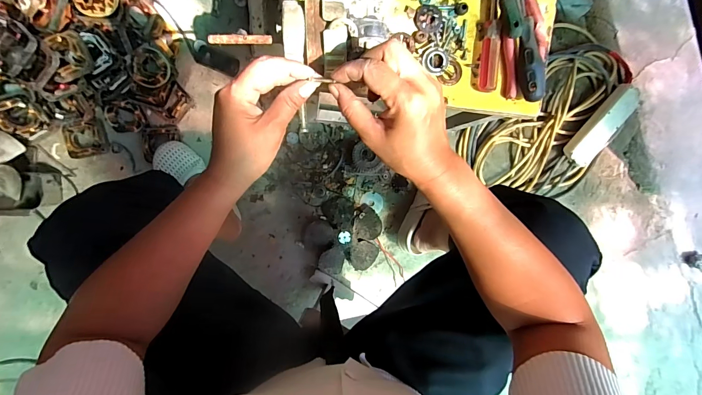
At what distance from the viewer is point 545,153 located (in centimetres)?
88.5

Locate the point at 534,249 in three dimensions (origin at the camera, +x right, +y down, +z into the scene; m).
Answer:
(0.178, 0.050, 0.330)

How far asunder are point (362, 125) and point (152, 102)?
0.634 metres

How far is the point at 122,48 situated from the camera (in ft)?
2.309

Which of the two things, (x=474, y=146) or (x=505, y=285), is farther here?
(x=474, y=146)

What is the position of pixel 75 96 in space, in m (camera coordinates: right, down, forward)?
(-0.585, -0.215, 0.721)

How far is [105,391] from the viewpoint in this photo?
26.7cm

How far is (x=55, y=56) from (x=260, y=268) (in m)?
0.593

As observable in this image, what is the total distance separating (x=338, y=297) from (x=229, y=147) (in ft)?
2.112

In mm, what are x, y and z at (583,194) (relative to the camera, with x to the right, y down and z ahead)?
(634, -9, 928)

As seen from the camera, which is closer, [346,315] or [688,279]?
[346,315]

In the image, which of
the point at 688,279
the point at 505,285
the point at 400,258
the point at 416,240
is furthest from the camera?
the point at 688,279

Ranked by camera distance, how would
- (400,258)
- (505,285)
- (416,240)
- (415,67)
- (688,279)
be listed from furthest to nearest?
(688,279), (400,258), (416,240), (505,285), (415,67)

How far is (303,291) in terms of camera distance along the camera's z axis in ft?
2.827

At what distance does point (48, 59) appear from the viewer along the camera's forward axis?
2.091 ft

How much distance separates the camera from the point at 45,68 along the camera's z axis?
25.20 inches

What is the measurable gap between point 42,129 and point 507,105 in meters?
0.943

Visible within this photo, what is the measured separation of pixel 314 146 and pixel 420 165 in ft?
1.844

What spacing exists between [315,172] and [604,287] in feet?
2.797

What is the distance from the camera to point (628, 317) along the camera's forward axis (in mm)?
953

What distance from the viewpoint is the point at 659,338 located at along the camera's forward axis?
97.0 cm

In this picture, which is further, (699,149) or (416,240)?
(699,149)

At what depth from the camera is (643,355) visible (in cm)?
96.7
